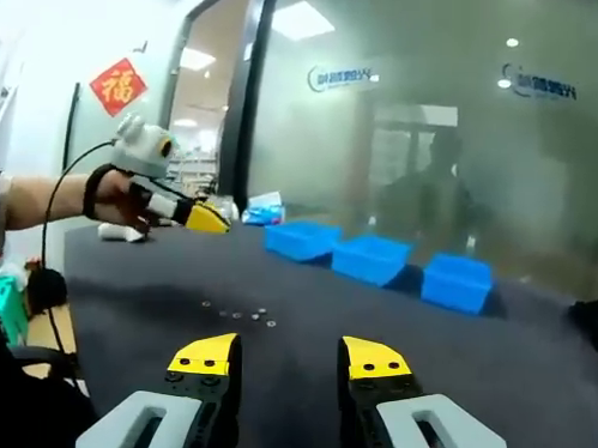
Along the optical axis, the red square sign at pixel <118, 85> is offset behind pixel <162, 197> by 959 mm.
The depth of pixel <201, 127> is 1365 mm.
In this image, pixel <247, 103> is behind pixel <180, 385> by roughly 900 mm.
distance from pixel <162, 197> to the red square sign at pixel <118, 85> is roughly 1704 mm
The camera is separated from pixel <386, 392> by 65 mm.
